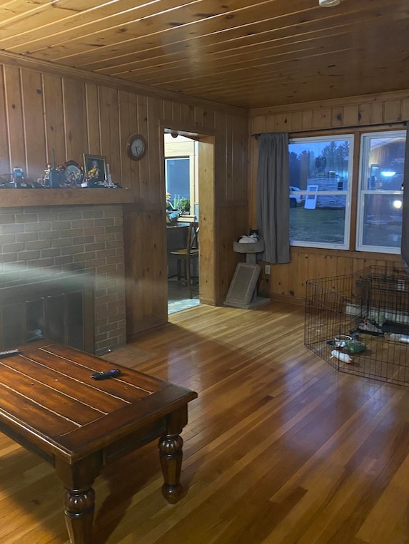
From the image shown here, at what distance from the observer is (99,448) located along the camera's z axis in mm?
1662

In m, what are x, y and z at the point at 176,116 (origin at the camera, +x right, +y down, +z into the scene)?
(-0.28, -1.58, 4.67)

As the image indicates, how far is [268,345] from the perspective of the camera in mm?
4196

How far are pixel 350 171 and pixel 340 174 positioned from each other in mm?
127

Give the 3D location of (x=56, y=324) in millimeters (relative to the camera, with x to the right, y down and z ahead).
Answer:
(-1132, 404, 3547)

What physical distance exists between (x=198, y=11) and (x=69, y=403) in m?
2.06

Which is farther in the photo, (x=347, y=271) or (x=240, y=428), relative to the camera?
(x=347, y=271)

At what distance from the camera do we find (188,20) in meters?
2.55

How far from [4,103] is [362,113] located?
11.6ft

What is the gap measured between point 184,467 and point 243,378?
3.85 feet

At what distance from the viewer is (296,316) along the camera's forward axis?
5.19 meters

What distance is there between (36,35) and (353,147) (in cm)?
347

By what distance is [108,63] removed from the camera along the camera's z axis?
137 inches

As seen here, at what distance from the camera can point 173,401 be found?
197cm

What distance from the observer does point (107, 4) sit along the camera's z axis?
233 centimetres

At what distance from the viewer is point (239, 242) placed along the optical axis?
5.64 m

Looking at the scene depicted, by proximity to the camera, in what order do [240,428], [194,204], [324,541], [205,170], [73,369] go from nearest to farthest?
[324,541] < [73,369] < [240,428] < [205,170] < [194,204]

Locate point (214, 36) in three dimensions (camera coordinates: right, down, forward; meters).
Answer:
(0.06, -1.45, 2.82)

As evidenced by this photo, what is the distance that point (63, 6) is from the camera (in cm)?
234

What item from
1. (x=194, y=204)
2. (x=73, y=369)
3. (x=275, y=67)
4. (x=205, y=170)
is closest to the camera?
(x=73, y=369)

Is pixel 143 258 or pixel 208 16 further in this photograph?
pixel 143 258

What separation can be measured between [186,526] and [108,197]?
2514mm

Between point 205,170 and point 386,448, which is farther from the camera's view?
point 205,170
